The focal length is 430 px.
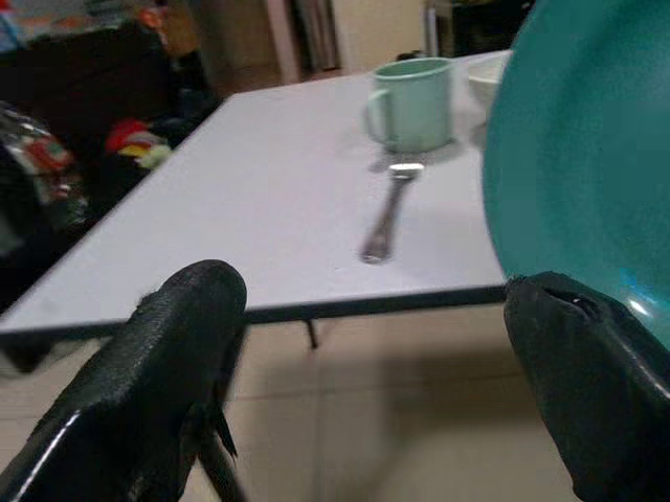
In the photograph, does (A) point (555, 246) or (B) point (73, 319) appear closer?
(A) point (555, 246)

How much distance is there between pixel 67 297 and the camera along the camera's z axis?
13.35 inches

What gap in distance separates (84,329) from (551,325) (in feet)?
1.05

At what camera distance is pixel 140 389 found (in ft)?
0.19

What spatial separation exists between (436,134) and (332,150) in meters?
0.13

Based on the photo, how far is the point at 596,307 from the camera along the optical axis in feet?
0.24

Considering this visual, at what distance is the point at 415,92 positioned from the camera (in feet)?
1.30

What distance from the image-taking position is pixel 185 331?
0.231 ft

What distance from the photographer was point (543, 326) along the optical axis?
82 millimetres

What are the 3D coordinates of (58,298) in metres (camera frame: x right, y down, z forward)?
(-0.226, 0.038, 0.340)

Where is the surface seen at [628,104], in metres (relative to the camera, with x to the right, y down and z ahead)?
(0.119, -0.061, 0.174)

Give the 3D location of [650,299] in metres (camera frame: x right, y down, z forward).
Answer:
(0.125, 0.019, 0.169)

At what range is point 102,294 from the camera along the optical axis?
334 mm

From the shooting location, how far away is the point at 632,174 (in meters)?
0.17

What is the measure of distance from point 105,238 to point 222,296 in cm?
38.5

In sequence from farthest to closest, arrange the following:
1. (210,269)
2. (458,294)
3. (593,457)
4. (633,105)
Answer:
(458,294) > (633,105) > (210,269) > (593,457)

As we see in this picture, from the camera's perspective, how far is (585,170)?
0.19 m

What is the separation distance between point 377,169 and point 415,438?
0.63 meters

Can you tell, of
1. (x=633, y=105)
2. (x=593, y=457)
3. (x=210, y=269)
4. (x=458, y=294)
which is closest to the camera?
(x=593, y=457)

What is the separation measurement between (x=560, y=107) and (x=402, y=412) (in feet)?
2.64

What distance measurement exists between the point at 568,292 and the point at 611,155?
0.13 meters

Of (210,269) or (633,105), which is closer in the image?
(210,269)
